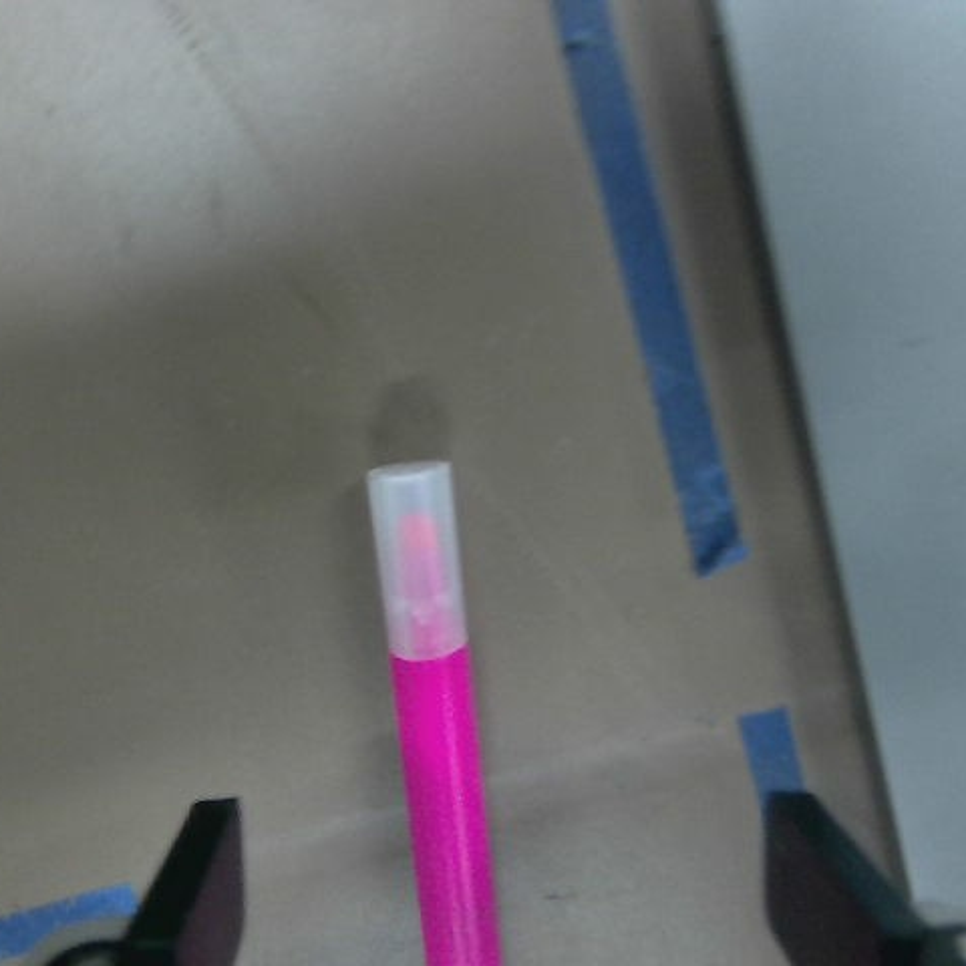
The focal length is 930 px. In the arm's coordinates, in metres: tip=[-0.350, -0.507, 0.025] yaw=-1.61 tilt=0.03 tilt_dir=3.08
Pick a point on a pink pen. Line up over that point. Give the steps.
Pink pen: at (441, 763)
Going straight down, the gripper lands at: (488, 751)
Gap right in the image ≈ -0.009 m
Gap up in the image ≈ 0.001 m
Image right, in the arm's axes = (cos(yaw), sin(yaw)) = (cos(-1.61), sin(-1.61)) = (-0.039, -0.999)
Image up, in the arm's axes = (-sin(yaw), cos(yaw)) = (0.999, -0.039)
Move = gap right · image right + gap up · image up = -0.009 · (-0.039, -0.999) + 0.001 · (0.999, -0.039) = (0.001, 0.009) m
Goal = tip + move = (-0.350, -0.507) + (0.001, 0.009) = (-0.349, -0.498) m
Distance to move = √(0.001² + 0.009²) = 0.009 m
Lined up already (within 0.02 m)? 0.009 < 0.02, so yes
